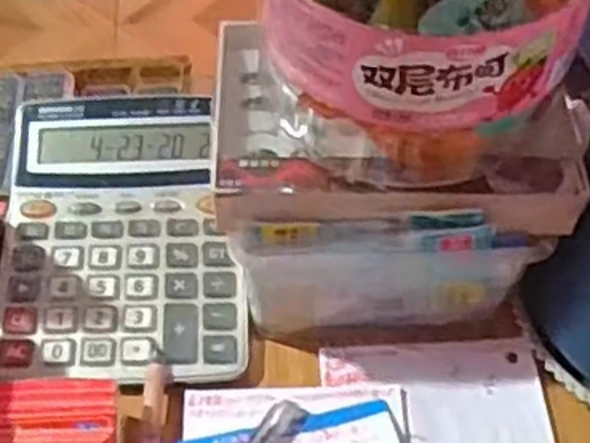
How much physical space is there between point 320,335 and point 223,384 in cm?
6.7

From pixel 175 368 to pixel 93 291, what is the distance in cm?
7.2

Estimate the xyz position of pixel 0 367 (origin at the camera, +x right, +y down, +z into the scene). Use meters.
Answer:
(-0.174, 0.086, 0.522)

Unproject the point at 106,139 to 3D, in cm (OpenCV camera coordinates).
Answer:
(-12.7, -5.5, 59.4)

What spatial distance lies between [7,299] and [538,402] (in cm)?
31.8

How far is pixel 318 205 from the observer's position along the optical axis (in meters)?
0.449

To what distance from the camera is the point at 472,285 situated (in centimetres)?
50.7

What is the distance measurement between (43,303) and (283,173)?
19.0 cm

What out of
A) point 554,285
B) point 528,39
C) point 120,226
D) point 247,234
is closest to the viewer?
point 528,39

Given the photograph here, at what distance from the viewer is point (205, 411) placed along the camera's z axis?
0.525 m

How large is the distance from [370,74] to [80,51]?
1371mm

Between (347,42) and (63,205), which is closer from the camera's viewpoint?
(347,42)

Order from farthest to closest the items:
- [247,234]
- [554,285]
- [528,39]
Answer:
[554,285]
[247,234]
[528,39]

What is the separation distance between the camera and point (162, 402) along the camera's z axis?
20.33 inches

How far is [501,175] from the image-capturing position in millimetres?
453

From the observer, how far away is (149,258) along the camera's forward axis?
558 millimetres

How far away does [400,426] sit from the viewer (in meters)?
0.518

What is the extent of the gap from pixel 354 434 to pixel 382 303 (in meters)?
0.074

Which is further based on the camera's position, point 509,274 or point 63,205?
point 63,205

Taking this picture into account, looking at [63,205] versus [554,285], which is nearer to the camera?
[554,285]

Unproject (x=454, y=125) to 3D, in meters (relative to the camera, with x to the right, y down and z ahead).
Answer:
(0.068, -0.042, 0.393)

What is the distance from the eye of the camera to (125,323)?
1.753 ft

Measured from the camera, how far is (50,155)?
0.590 meters
